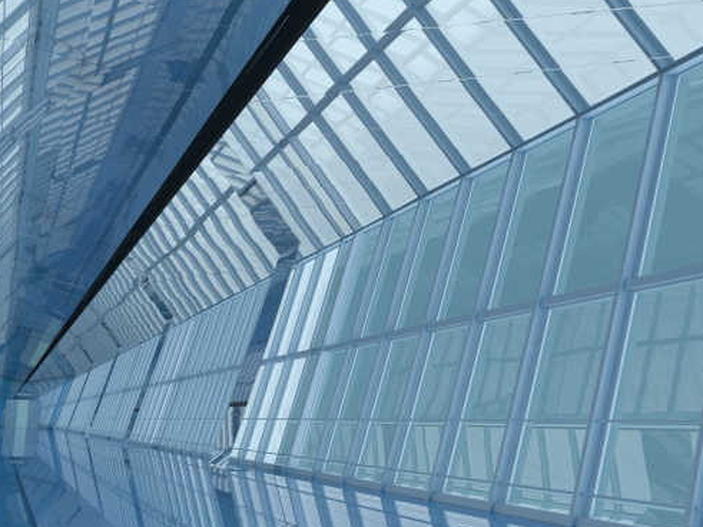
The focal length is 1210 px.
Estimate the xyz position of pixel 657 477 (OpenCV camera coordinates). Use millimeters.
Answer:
(8121, 5438, 35750)

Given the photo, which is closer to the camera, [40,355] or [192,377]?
[192,377]

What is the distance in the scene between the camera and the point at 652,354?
36699 millimetres

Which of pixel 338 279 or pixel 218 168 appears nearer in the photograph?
pixel 218 168

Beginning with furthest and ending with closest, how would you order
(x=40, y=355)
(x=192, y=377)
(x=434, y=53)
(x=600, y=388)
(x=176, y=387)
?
1. (x=40, y=355)
2. (x=176, y=387)
3. (x=192, y=377)
4. (x=600, y=388)
5. (x=434, y=53)

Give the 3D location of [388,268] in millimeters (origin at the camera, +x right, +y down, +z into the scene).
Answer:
(1127, 43, 39172)

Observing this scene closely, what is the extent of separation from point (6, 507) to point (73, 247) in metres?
11.6

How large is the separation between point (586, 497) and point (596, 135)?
28.8 m

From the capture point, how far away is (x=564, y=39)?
10806 mm

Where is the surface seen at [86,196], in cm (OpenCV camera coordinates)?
(-375, -92, 1720)

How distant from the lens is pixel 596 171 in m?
39.0

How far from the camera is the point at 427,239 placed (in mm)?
38453

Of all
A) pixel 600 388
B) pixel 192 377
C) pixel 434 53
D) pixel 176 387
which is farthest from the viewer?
pixel 176 387

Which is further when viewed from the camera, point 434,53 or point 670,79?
point 670,79

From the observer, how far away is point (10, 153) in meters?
15.5

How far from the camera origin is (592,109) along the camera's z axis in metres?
14.7

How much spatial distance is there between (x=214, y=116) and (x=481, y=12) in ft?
12.3

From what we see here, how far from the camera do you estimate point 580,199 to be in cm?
3817

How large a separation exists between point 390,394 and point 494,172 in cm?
797

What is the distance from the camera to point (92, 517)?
34.0ft

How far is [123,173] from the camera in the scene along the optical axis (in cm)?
1514

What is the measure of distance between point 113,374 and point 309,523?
51.4m

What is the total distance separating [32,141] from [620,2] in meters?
7.62
